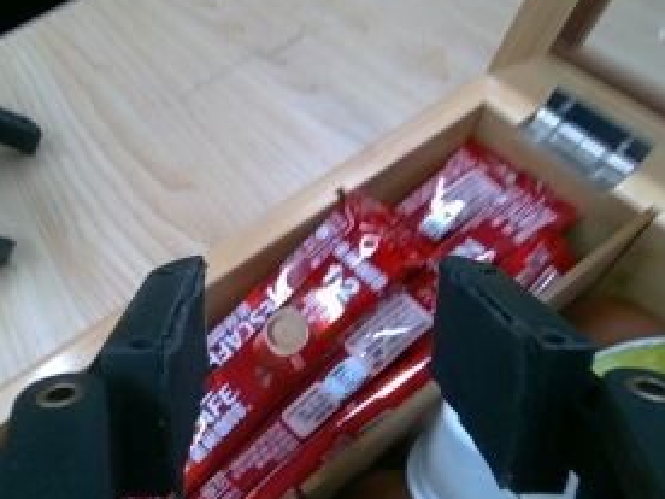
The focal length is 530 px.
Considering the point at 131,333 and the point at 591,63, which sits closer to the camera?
the point at 131,333

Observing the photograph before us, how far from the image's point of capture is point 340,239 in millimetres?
173

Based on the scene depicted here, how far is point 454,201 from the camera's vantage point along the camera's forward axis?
0.203 meters

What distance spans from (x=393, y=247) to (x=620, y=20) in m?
0.268

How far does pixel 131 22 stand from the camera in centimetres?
36.3

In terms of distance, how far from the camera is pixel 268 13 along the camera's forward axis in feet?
1.177

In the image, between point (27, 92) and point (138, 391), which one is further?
point (27, 92)

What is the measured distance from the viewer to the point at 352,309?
0.524 feet

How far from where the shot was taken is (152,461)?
70mm

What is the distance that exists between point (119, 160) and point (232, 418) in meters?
0.197

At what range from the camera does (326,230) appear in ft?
0.576

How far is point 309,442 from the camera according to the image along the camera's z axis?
15.9cm

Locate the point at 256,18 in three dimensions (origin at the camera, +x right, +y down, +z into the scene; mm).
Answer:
(-53, -159, 357)

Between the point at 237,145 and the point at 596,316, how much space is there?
19.8 cm

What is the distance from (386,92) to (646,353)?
20.1cm

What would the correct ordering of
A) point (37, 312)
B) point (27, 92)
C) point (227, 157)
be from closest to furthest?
point (37, 312) < point (227, 157) < point (27, 92)

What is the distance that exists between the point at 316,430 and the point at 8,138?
0.253 meters

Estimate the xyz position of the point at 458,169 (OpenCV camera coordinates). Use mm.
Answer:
(48, -31, 209)

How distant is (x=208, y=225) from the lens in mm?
269

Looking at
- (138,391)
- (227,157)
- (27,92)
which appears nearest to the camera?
(138,391)

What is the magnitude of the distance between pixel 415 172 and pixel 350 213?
42mm

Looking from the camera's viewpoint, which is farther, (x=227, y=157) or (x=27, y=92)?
(x=27, y=92)

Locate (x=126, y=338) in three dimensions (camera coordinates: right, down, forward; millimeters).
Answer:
(-29, 12, 70)
